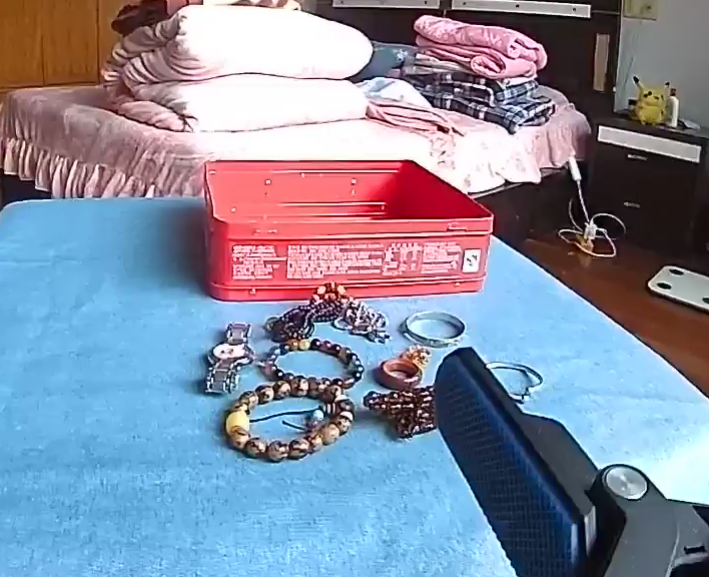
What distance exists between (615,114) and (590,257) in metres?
0.685

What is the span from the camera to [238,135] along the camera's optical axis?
4.663ft

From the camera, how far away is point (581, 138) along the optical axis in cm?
240.6

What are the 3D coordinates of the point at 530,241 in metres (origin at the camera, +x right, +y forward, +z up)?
(0.682, 2.304, 0.154)

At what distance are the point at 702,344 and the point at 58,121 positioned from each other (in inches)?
82.84

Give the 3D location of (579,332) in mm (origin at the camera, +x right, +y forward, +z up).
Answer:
(187, 485, -41)

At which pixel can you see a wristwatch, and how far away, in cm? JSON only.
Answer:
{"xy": [227, 357], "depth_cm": 40.0}

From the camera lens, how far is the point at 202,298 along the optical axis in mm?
494

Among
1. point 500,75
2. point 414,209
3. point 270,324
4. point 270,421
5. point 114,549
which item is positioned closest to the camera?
point 114,549

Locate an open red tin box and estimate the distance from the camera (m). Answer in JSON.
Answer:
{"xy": [346, 232], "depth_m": 0.494}

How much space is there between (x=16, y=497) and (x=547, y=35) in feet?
9.517

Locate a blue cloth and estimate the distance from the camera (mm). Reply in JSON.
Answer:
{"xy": [146, 547], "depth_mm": 248}

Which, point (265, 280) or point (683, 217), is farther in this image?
point (683, 217)

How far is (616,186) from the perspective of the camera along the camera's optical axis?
2.301 metres

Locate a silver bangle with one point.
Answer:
(434, 325)

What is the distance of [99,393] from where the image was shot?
35.2 centimetres

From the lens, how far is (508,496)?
0.093 m

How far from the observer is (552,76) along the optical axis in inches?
105.24

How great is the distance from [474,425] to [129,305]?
41.2 centimetres

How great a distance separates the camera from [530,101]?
6.859 feet

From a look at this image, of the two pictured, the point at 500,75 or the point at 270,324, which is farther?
the point at 500,75
